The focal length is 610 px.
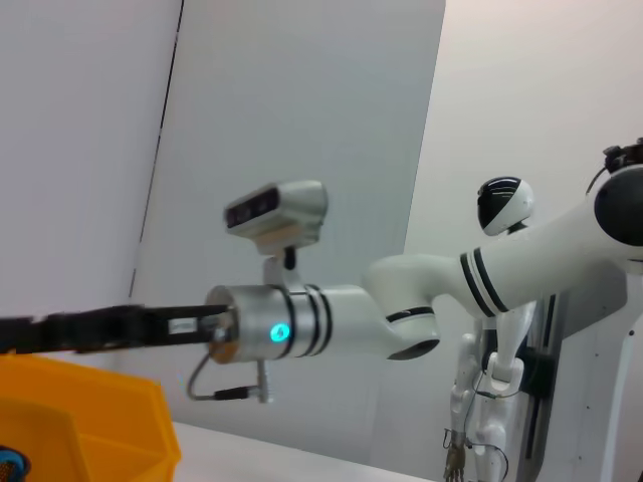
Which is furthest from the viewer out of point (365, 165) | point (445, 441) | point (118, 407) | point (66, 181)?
point (445, 441)

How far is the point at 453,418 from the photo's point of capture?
2306mm

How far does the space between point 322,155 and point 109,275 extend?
0.35 meters

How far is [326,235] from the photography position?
35.22 inches

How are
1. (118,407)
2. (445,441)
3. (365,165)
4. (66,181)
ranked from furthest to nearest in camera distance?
(445,441) > (365,165) > (66,181) > (118,407)

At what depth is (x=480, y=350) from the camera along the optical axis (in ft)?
6.79

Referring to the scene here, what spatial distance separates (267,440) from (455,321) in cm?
178.8

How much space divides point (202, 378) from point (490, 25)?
2.24 meters

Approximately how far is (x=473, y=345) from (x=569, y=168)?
2.839ft

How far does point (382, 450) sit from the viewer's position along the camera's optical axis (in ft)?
8.39

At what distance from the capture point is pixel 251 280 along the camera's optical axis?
0.91 metres

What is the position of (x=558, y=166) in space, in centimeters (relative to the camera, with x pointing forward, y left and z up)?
(253.0, -99.8, 31.7)

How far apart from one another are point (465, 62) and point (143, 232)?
2047 mm

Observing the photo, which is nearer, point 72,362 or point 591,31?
point 72,362

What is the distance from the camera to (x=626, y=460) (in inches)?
97.42

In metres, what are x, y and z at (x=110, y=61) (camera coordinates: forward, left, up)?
(0.783, 0.259, 0.231)

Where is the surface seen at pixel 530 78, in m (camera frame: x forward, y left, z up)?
(2.579, -0.903, 0.689)

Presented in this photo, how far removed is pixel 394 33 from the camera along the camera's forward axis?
2.960 feet

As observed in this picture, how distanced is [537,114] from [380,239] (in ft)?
6.38

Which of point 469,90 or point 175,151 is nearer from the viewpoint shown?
point 175,151

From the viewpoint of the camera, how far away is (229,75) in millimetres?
943

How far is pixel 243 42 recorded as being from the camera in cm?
94.4

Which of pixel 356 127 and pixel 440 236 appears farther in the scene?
pixel 440 236
